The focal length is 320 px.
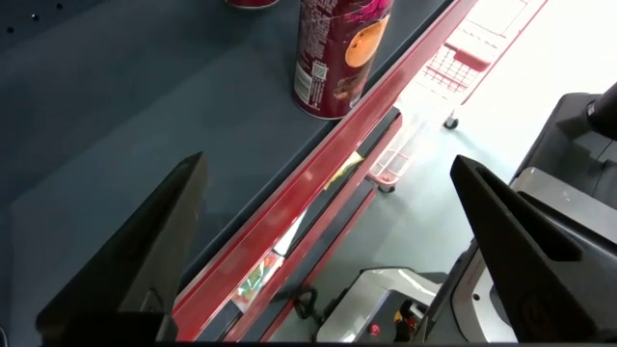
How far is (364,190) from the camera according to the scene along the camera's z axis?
121.0cm

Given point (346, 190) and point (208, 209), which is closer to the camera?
point (208, 209)

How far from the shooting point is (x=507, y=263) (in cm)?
9.4

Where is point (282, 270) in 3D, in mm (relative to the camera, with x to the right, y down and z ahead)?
(-50, 190, 656)

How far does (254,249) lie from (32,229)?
6.41 inches

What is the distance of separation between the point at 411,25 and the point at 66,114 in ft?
1.232

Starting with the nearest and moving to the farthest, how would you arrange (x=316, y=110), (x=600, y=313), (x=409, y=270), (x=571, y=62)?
(x=600, y=313) → (x=316, y=110) → (x=409, y=270) → (x=571, y=62)

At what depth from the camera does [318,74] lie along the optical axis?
0.865 ft

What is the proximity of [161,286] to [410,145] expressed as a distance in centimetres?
148.6

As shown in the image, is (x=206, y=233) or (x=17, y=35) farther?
(x=17, y=35)

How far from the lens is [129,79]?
0.305 m

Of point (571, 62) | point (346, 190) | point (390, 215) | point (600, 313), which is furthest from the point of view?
point (571, 62)

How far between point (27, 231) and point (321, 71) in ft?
0.830

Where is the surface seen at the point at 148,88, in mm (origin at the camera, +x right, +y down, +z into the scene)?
(-152, -88, 302)

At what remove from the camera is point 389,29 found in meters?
0.370

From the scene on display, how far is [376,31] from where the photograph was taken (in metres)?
0.234

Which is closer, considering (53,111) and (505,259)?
(505,259)

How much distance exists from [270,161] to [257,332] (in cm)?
84.1

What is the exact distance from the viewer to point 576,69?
168.0cm

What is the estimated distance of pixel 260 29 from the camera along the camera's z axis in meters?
0.354

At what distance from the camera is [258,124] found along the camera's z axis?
0.290 m

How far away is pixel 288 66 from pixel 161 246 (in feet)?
0.920

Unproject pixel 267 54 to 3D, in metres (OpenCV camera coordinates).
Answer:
(-0.042, -0.133, 0.336)
